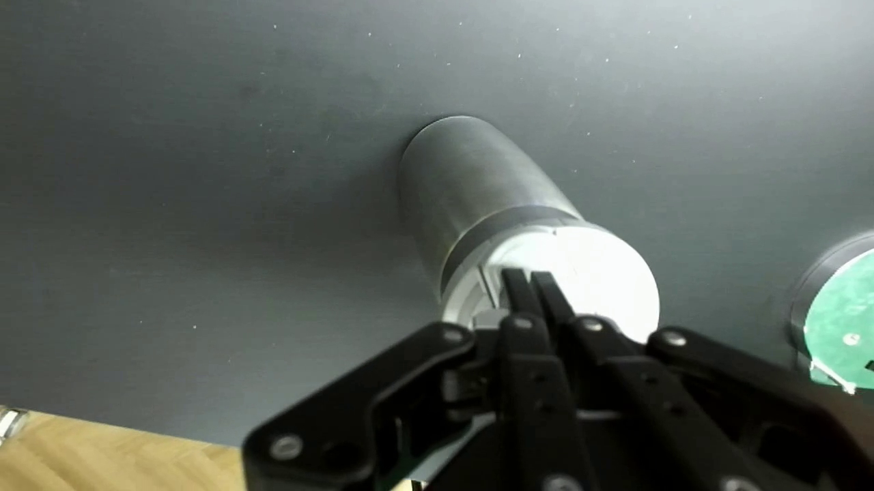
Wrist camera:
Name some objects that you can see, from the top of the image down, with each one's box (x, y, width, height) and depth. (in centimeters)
1. gray metal cylinder: [398, 116, 184, 182]; 25.5 cm
2. green round lid container: [794, 237, 80, 156]; 49.4 cm

